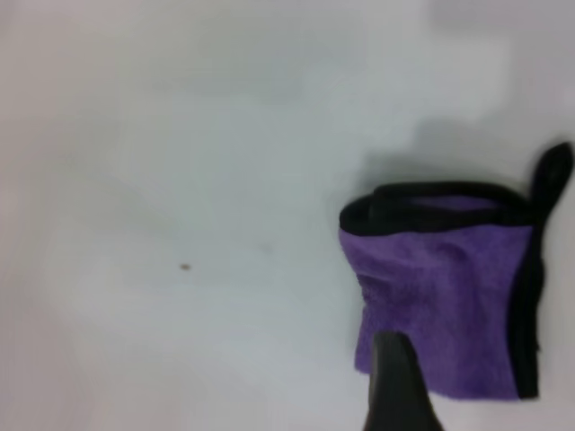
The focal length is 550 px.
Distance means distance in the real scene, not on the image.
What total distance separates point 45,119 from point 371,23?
20.4 cm

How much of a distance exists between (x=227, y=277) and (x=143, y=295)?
0.061 meters

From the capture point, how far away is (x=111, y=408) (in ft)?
1.282

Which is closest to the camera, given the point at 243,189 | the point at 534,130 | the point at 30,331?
the point at 534,130

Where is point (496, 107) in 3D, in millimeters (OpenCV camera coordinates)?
(110, -58, 283)

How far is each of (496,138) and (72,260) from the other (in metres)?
0.272

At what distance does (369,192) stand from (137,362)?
198 millimetres

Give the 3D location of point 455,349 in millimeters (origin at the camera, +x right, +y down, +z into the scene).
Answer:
(99, 74, 315)

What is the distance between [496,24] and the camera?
0.271m

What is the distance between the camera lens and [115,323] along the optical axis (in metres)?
0.372

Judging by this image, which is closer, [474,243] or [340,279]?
[474,243]

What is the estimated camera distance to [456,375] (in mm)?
317

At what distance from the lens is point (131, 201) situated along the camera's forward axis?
34.4 cm

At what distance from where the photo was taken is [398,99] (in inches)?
11.50

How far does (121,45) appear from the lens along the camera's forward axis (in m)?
0.315

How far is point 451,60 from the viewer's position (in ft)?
0.921

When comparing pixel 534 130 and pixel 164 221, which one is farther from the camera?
pixel 164 221

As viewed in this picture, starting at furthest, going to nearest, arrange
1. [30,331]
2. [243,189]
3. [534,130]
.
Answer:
[30,331], [243,189], [534,130]

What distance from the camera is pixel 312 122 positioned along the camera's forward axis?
1.002 feet

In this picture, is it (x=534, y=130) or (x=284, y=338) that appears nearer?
(x=534, y=130)

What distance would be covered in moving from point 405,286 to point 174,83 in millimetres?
175

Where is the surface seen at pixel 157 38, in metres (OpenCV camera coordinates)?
(-0.070, -0.102, 0.309)

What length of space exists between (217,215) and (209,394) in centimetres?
12.7
